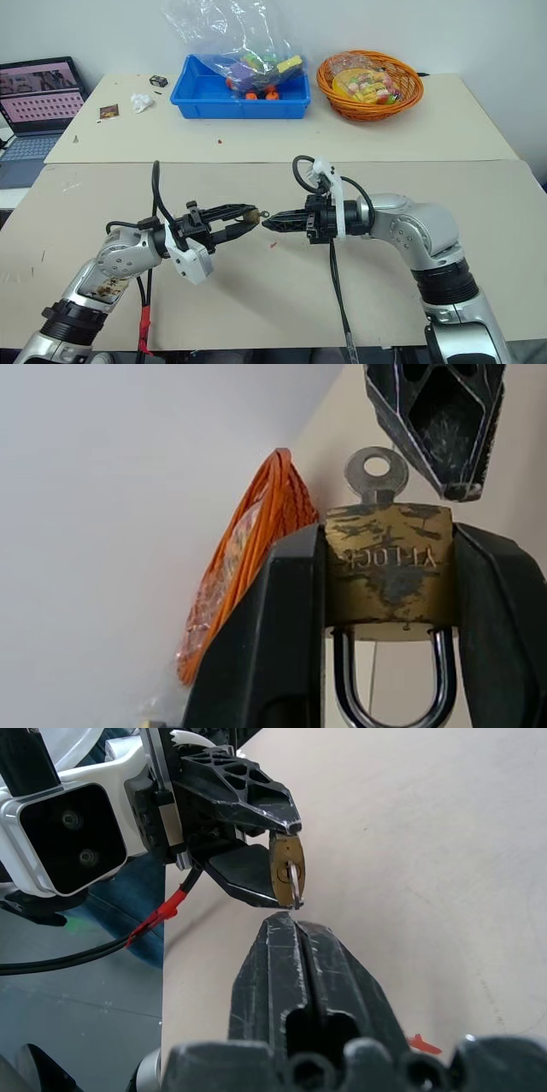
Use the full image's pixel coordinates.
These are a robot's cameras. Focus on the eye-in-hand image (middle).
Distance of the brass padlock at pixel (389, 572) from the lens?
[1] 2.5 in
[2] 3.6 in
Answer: [2]
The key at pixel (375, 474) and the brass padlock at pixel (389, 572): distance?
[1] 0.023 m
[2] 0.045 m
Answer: [1]
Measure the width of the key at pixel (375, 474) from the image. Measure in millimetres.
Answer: 12 mm
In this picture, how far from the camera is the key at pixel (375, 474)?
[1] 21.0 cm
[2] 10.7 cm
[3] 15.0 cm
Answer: [2]
